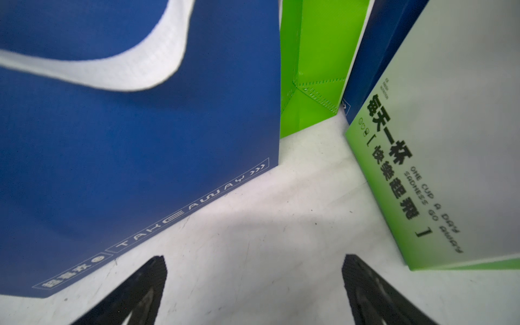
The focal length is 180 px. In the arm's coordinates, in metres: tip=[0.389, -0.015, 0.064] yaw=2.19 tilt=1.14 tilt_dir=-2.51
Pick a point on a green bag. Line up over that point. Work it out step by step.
Green bag: at (322, 28)
Where the gripper would land: (255, 280)
Gap right in the image ≈ 0.049 m
Gap up in the image ≈ 0.131 m
Image right, in the arm's axes = (cos(yaw), sin(yaw)) = (cos(2.19), sin(2.19)) = (-0.580, 0.814)
Image up, in the arm's axes = (-sin(yaw), cos(yaw)) = (-0.814, -0.580)
Move = gap right * image right + gap up * image up = 0.049 * (-0.580, 0.814) + 0.131 * (-0.814, -0.580) = (-0.135, -0.036) m
Target = tip + move = (0.389, -0.015) + (-0.135, -0.036) = (0.254, -0.051) m
Distance to move = sqrt((-0.135)^2 + (-0.036)^2) = 0.140 m
Lined up to begin with (within 0.02 m)? 0.140 >= 0.02, so no
